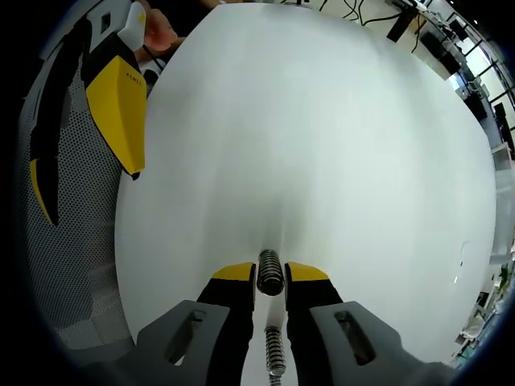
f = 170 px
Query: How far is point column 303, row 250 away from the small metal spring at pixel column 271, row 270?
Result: 1.7 inches
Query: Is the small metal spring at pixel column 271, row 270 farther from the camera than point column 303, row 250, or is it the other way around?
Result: point column 303, row 250
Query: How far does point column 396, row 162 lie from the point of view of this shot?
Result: 5.8 inches
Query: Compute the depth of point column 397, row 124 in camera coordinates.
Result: 6.1 inches
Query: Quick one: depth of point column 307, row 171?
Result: 5.6 inches
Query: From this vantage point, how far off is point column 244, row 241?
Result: 5.3 inches
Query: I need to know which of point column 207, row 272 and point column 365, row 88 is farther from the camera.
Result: point column 365, row 88
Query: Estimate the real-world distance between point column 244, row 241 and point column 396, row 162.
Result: 7.1 inches
